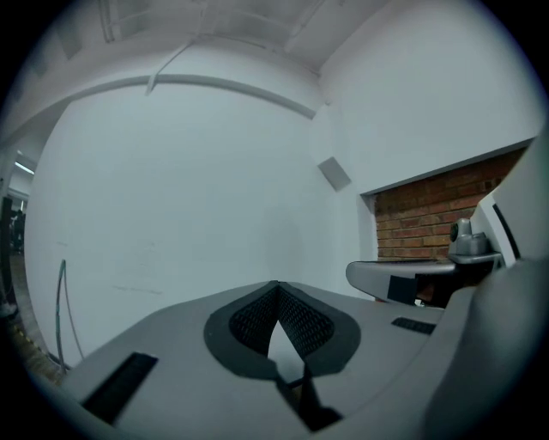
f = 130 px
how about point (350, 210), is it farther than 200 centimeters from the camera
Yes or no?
No
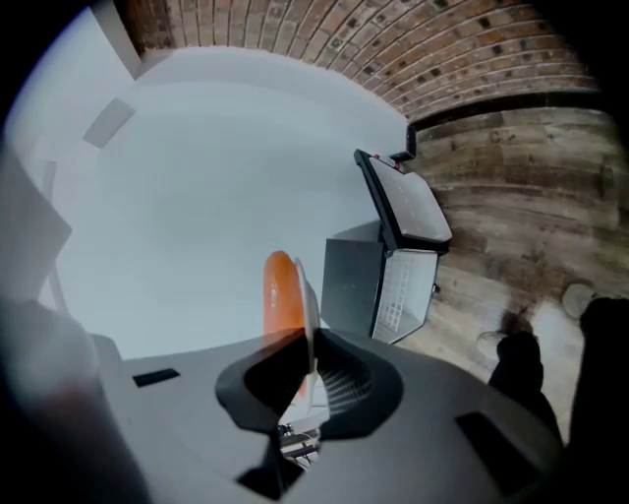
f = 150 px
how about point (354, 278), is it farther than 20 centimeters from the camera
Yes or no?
Yes
